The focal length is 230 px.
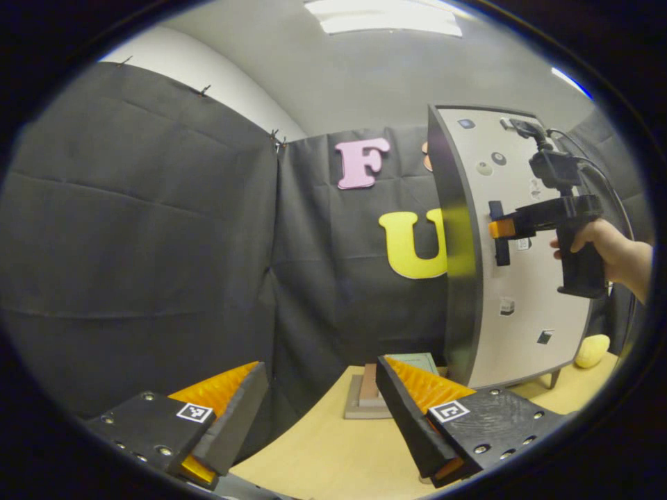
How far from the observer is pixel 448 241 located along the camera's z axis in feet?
2.348

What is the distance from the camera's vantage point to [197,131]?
2.257ft

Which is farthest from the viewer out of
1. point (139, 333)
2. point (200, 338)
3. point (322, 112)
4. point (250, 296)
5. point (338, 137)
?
point (322, 112)

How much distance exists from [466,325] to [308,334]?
73.5 cm

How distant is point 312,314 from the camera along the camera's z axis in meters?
0.994

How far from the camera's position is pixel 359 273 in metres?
0.959

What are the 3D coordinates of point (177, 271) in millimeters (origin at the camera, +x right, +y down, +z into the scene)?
(-510, 78, 596)

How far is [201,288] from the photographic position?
0.672 m

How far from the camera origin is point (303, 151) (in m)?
1.181

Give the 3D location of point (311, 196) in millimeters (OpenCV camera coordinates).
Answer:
(-110, -309, 1101)

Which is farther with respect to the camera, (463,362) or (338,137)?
(338,137)

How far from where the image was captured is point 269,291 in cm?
99.7

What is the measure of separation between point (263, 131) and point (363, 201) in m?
0.794

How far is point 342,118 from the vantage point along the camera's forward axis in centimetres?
232.0

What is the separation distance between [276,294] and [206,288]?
389mm

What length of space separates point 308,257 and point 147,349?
2.630ft

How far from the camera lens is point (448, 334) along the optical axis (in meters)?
0.690

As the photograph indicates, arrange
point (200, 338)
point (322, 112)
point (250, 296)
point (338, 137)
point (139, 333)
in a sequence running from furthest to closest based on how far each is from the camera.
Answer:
point (322, 112) → point (338, 137) → point (250, 296) → point (200, 338) → point (139, 333)

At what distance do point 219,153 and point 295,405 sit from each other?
155.1 centimetres

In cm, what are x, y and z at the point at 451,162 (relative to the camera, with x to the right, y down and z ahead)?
(32.8, -27.3, 50.6)

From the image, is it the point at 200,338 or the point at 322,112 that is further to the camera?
the point at 322,112

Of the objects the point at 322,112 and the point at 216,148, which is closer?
the point at 216,148

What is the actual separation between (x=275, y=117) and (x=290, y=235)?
1.762 m
